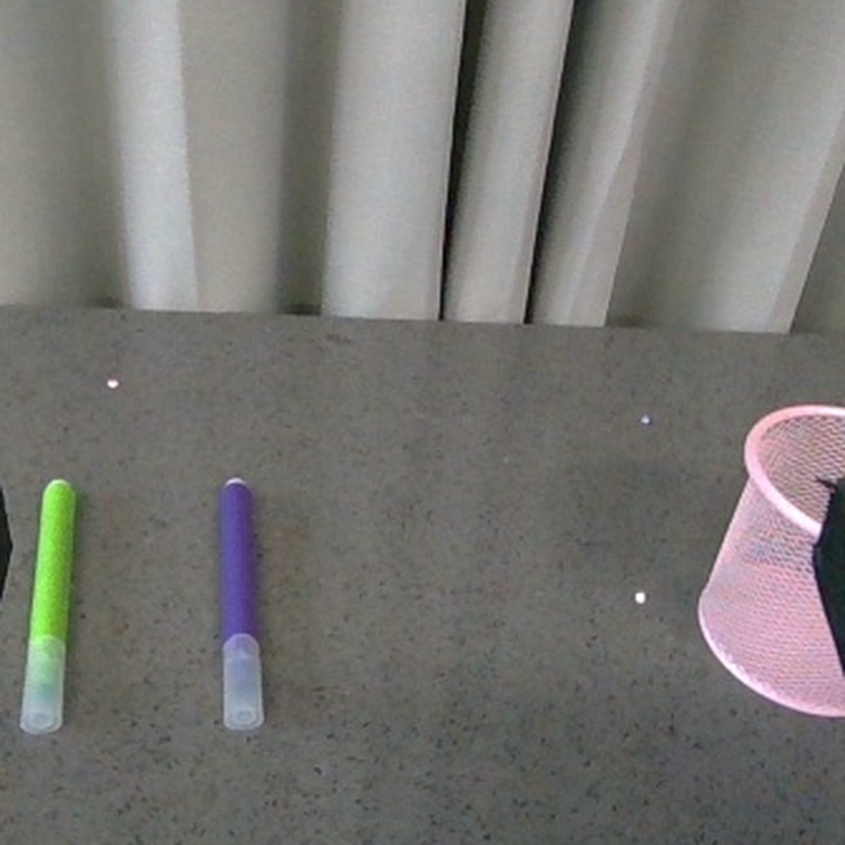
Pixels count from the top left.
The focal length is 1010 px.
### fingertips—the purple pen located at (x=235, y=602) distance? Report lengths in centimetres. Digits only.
35.8

